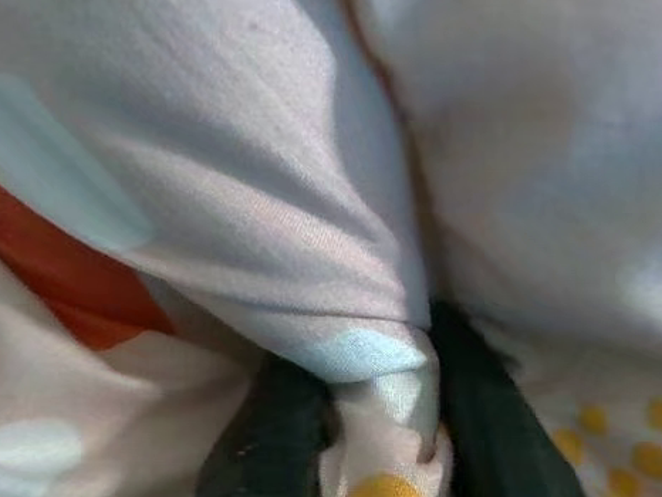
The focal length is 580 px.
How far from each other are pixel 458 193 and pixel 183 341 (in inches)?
1.76

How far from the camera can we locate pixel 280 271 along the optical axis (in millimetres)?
66

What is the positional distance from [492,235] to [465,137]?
0.042 feet

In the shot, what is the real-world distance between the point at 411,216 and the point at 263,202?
0.023m

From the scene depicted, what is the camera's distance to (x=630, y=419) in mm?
79

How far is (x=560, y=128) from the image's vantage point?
2.56 inches

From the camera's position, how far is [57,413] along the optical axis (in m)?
0.077

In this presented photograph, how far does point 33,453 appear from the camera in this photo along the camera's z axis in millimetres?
73

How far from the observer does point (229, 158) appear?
0.204 ft

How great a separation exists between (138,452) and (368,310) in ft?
0.123

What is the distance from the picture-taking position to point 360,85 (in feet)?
0.227

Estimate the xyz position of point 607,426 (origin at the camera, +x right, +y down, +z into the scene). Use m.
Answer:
(0.038, 0.025, 0.080)

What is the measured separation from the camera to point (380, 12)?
0.065 meters

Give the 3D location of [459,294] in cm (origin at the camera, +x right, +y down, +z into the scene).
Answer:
(1.9, 0.7, 8.7)

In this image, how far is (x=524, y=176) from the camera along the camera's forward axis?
0.069 metres

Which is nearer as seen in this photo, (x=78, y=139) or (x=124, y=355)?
(x=78, y=139)

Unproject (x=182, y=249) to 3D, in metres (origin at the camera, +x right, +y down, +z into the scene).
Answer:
(-0.017, 0.000, 0.066)

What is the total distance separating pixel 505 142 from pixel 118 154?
4.4 centimetres

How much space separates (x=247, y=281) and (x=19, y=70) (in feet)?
0.109
